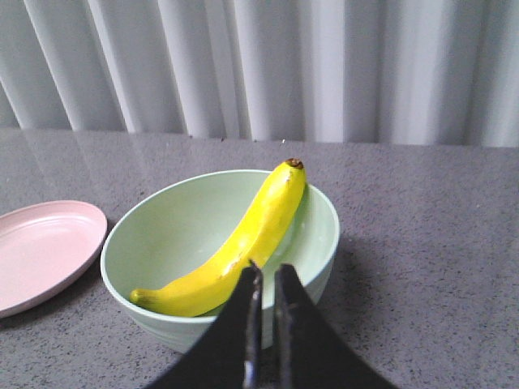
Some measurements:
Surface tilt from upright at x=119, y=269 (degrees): 15 degrees
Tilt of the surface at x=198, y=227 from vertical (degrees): 26 degrees
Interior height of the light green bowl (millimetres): 83 mm
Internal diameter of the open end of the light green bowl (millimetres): 188 mm
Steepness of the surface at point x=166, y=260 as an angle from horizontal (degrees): 53 degrees
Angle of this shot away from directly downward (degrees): 58 degrees
